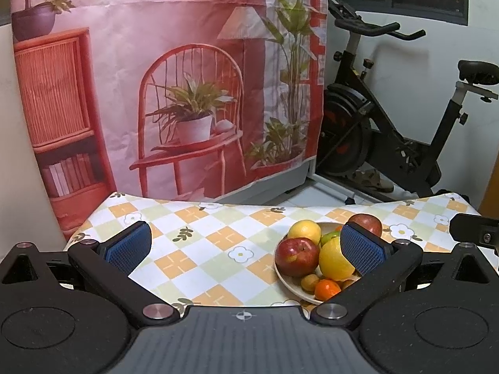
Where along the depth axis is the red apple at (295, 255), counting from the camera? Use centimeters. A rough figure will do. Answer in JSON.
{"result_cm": 40}
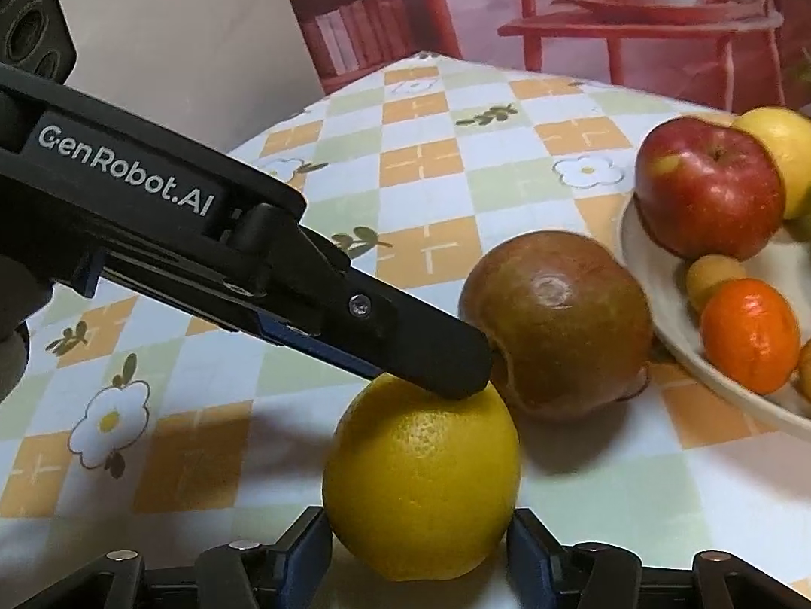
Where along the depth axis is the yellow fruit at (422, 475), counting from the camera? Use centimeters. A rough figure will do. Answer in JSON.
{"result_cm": 12}
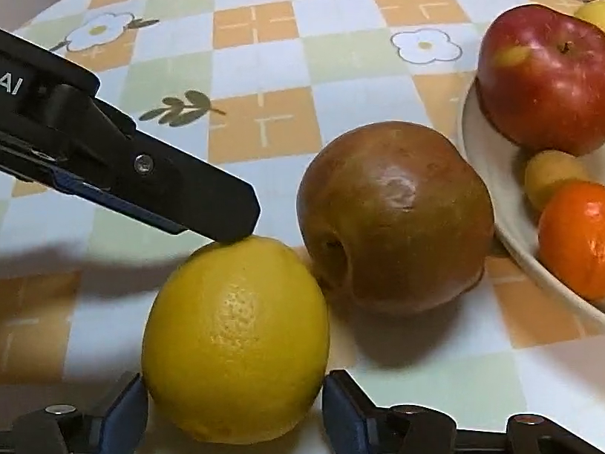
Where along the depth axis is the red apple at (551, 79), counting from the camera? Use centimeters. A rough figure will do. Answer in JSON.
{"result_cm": 17}
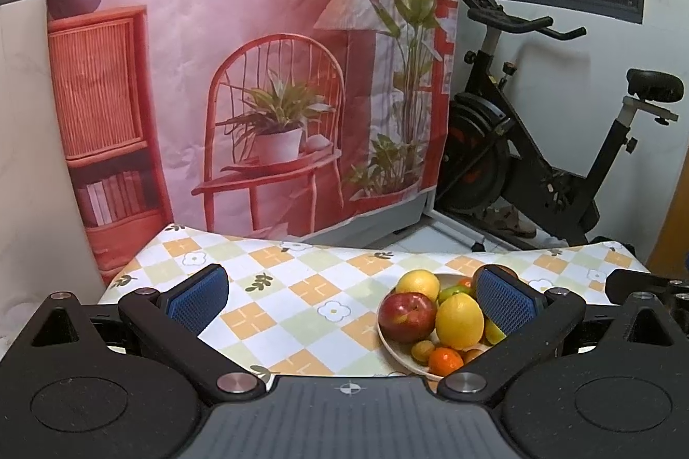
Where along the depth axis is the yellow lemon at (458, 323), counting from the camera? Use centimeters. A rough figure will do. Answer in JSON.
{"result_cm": 38}
